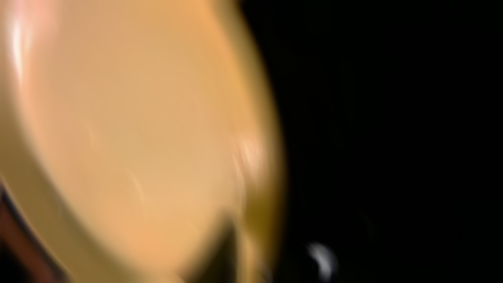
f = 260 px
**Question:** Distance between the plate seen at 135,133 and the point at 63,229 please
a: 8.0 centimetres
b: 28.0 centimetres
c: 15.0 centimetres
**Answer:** a

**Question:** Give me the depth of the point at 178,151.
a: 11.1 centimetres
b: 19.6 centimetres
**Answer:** a

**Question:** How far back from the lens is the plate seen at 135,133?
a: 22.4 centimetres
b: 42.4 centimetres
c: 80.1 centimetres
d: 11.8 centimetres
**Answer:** d

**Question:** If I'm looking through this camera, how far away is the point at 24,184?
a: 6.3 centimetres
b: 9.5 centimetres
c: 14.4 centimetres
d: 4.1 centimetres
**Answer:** c

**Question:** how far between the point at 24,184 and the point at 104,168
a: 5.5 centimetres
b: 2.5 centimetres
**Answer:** a

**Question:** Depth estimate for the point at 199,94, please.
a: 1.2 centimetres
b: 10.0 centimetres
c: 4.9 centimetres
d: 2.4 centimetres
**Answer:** b

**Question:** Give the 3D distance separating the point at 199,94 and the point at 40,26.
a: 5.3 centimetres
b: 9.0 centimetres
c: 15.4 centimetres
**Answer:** b

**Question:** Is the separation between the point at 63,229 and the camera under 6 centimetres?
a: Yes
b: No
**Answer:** b

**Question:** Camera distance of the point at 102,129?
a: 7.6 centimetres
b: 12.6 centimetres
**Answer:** b

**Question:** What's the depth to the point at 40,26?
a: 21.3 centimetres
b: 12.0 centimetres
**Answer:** b

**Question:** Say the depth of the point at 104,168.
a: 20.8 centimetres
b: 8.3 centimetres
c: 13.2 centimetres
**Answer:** c

